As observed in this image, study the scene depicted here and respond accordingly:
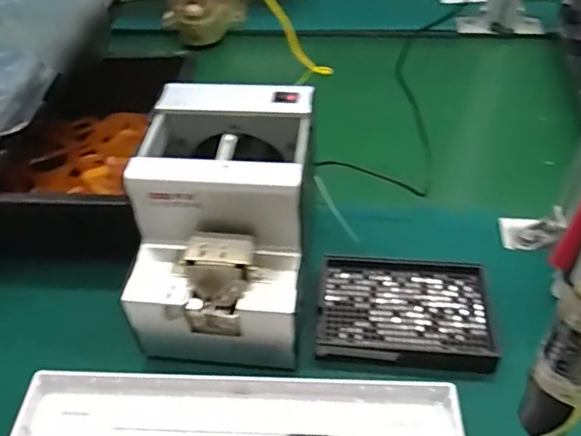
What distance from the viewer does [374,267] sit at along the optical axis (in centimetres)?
48.8

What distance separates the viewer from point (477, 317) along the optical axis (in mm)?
449

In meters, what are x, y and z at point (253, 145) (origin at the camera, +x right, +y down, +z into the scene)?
(-0.031, -0.062, 0.471)

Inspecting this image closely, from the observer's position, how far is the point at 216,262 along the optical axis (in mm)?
381

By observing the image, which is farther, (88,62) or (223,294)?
(88,62)

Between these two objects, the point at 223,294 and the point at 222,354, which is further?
the point at 222,354

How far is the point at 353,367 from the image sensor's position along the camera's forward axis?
434 mm

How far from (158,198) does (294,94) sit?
139 mm

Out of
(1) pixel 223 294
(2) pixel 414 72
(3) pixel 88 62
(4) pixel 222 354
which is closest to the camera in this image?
(1) pixel 223 294

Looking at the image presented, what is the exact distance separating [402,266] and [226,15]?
20.69 inches

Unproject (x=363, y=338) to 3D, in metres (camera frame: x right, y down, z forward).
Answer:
(0.057, 0.094, 0.438)

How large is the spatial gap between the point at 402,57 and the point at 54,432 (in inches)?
28.07

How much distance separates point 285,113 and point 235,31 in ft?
1.599

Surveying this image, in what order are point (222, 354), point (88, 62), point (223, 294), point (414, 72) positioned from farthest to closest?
point (414, 72)
point (88, 62)
point (222, 354)
point (223, 294)

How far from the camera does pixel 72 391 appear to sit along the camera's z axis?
1.353 ft

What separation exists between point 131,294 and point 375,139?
0.598 metres

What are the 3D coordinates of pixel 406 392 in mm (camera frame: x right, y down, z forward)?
(82, 123, 396)

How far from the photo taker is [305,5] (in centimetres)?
90.0

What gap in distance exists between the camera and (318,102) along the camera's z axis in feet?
2.932

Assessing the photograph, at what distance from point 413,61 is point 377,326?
551 millimetres

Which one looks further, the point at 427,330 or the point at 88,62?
the point at 88,62

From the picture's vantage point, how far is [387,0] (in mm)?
931

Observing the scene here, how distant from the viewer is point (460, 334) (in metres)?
0.439
